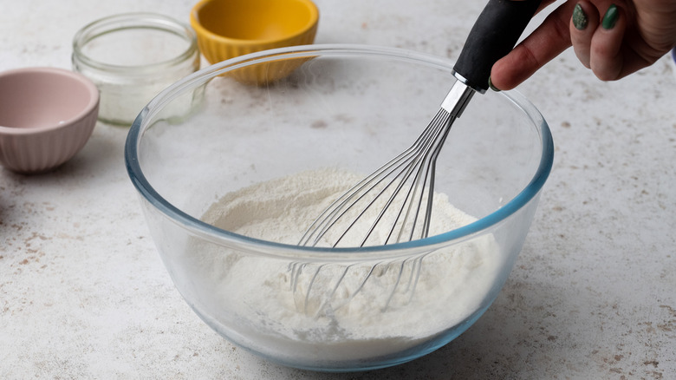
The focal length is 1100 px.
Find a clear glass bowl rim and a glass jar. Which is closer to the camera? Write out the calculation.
Clear glass bowl rim: pixel (325, 252), depth: about 51.2 cm
Glass jar: pixel (133, 61), depth: about 91.7 cm
Comparison: 51.2 < 91.7
Answer: clear glass bowl rim
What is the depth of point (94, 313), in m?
0.647
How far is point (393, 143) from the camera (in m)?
0.726
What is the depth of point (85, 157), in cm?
79.0
